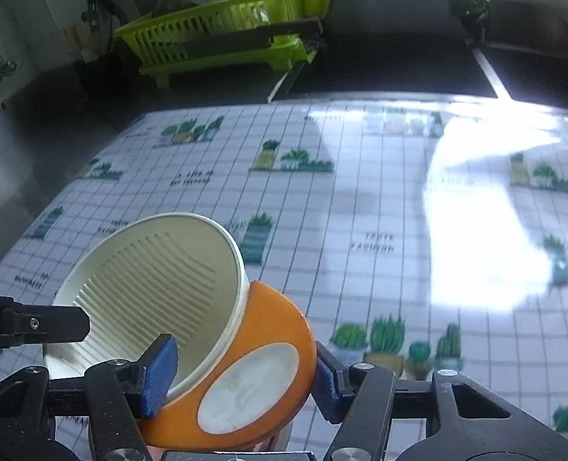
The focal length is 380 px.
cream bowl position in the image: (155, 293)
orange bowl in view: Yes
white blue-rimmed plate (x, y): No white blue-rimmed plate in this image
